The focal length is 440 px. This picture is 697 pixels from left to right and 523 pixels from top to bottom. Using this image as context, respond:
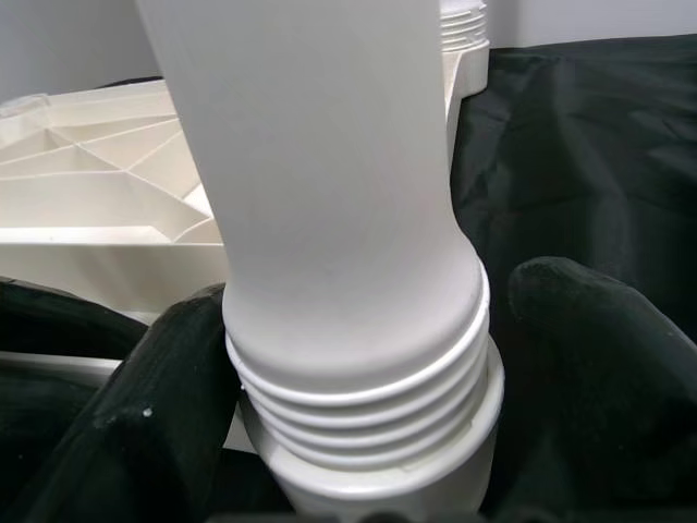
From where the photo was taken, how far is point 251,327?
0.066 metres

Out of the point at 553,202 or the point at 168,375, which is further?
the point at 553,202

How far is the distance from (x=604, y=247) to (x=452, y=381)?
0.548ft

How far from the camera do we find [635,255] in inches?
7.45

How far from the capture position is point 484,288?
2.88 inches

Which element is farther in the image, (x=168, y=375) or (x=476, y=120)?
(x=476, y=120)

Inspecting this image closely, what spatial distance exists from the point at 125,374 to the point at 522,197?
0.229m

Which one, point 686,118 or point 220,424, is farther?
point 686,118

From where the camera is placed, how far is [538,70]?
42.4 cm

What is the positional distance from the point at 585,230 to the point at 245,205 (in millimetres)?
197

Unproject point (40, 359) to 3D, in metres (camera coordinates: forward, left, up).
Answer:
(0.097, 0.067, -0.023)

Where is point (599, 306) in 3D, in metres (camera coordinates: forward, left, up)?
(0.070, -0.040, -0.008)

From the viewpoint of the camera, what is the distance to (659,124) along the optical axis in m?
0.288

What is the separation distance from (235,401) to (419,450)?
33 mm

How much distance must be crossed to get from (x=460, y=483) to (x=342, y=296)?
0.124ft

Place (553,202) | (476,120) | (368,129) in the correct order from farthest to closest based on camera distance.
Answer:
1. (476,120)
2. (553,202)
3. (368,129)

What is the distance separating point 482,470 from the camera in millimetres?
77

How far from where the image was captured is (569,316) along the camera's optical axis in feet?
0.244

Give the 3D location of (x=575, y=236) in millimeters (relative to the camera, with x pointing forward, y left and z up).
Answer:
(208, -108, 9)

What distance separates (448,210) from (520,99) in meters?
0.357

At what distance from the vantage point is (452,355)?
2.52 inches

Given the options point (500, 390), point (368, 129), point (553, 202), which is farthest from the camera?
point (553, 202)

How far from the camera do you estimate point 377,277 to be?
61 millimetres
